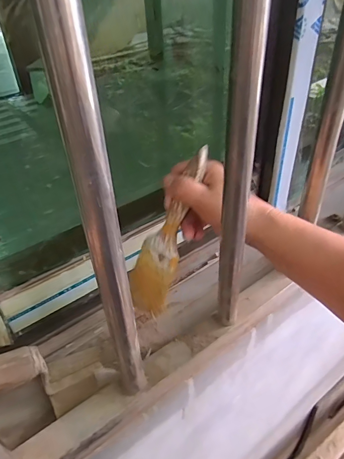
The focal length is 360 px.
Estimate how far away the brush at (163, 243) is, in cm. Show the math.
Edge pixels: (204, 145), (142, 314)
True size parallel to the image plane ≈ 18.7 cm
Size in the image = √((204 − 142)² + (314 − 145)²) = 180 px
Distance = focal length × true size / size in the image = 360 × 18.7 / 180 = 37.4 cm
